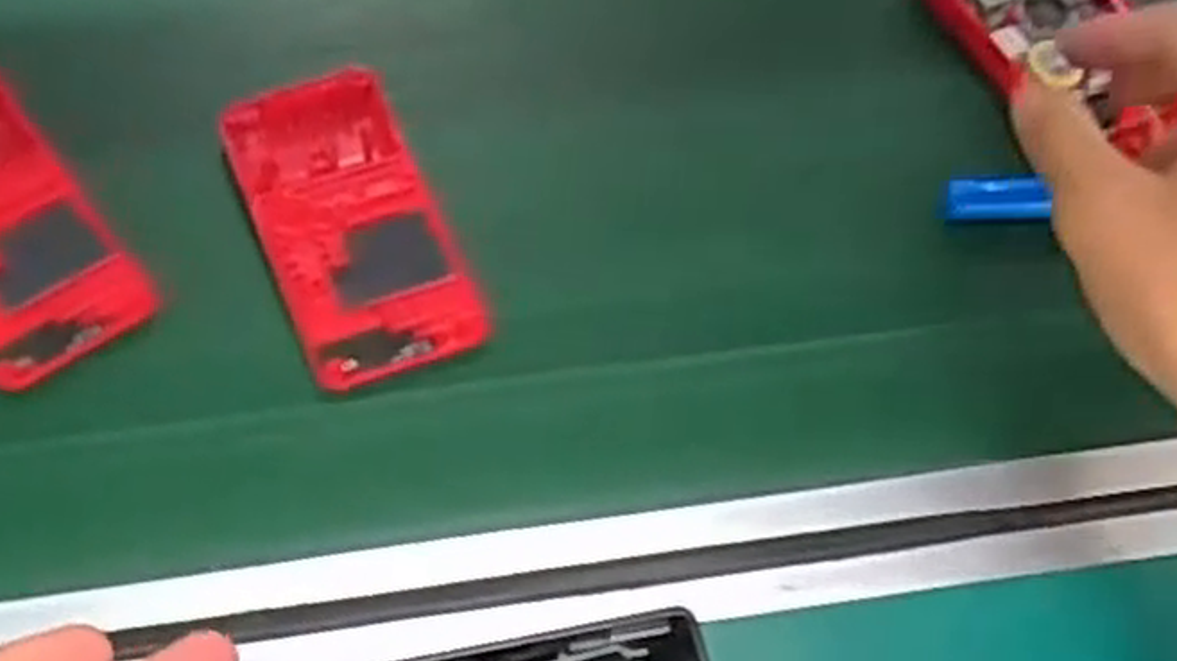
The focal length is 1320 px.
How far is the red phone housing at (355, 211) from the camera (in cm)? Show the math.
Edge pixels: (293, 84), (410, 372)
True size ≈ 11.1 cm
Size in pixels = √((410 - 293)² + (372 - 84)²) = 311 px
Distance from the camera = focal length × true size / size in pixels = 1320 × 11.1 / 311 = 47.1 cm
